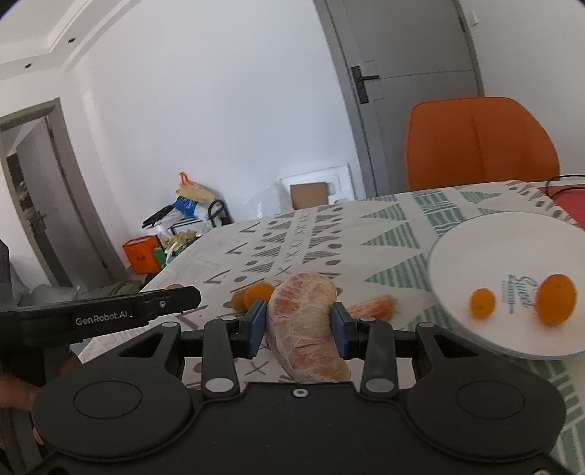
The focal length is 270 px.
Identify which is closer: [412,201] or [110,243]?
[412,201]

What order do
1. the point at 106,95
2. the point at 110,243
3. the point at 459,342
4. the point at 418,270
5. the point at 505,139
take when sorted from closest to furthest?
the point at 459,342, the point at 418,270, the point at 505,139, the point at 106,95, the point at 110,243

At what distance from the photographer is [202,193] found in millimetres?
1826

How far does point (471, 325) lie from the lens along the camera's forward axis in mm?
163

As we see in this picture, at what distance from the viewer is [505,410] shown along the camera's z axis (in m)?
0.038

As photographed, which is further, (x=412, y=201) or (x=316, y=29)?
(x=316, y=29)

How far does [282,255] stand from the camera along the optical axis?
39.4 cm

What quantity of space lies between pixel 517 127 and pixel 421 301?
685 mm

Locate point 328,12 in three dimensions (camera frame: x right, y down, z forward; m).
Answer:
(0.163, -1.348, 1.185)

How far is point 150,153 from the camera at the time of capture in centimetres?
189.5

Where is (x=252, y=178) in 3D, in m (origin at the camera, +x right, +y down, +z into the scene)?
(-0.331, -0.436, 1.833)

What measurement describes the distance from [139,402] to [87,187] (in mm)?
2764

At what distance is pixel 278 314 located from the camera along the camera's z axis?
4.63 inches

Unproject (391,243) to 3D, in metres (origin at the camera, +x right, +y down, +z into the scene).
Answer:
(0.117, 0.003, 0.338)

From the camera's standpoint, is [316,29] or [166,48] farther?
[166,48]

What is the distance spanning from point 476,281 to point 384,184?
150.7cm

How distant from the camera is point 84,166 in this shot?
6.134ft

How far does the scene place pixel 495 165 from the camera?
59.4cm

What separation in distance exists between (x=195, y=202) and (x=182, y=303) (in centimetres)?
178.6

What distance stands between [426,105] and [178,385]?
79.2 centimetres

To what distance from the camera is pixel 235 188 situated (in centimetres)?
189.2

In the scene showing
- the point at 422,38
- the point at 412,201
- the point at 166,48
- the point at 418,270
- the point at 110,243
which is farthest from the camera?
the point at 110,243

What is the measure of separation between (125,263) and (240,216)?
144.7 centimetres
